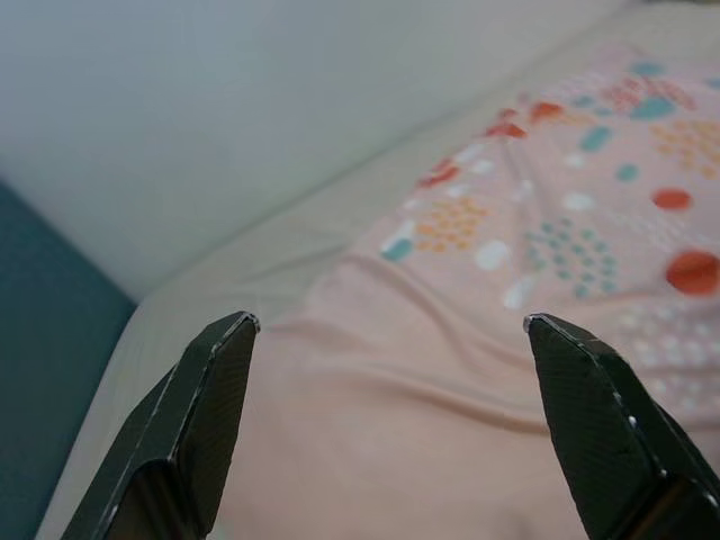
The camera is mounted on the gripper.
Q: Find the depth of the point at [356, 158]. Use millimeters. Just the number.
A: 931
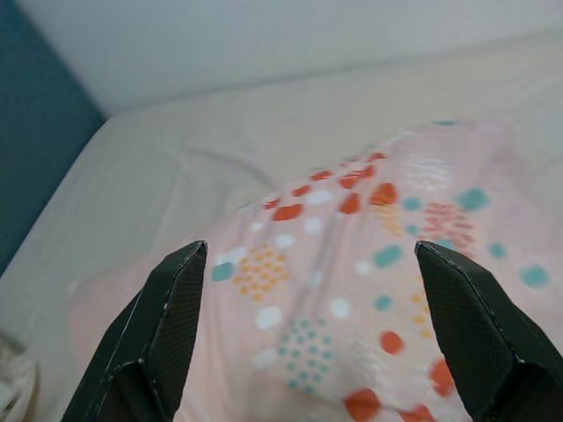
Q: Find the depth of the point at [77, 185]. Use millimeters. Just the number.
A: 843
